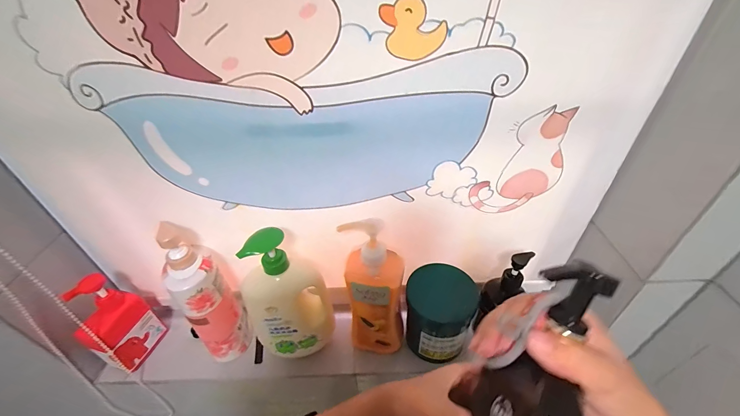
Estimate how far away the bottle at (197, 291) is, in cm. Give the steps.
Edge pixels: (168, 221), (223, 362)
Physical size: about 24.1 cm
Apparent size = sqrt((223 - 168)^2 + (362 - 221)^2) = 151 px
Focal length: about 310 px
Distance from the camera = focal length * physical size / apparent size = 310 * 24.1 / 151 = 49.5 cm
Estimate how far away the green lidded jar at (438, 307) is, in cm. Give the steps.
Edge pixels: (441, 263), (441, 363)
Physical size: about 17.1 cm
Apparent size = 363 - 263 = 100 px
Distance from the camera = focal length * physical size / apparent size = 310 * 17.1 / 100 = 53.0 cm
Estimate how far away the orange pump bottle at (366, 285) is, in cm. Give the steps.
Edge pixels: (366, 219), (384, 353)
Physical size: about 20.5 cm
Apparent size = sqrt((384 - 366)^2 + (353 - 219)^2) = 135 px
Distance from the camera = focal length * physical size / apparent size = 310 * 20.5 / 135 = 47.1 cm
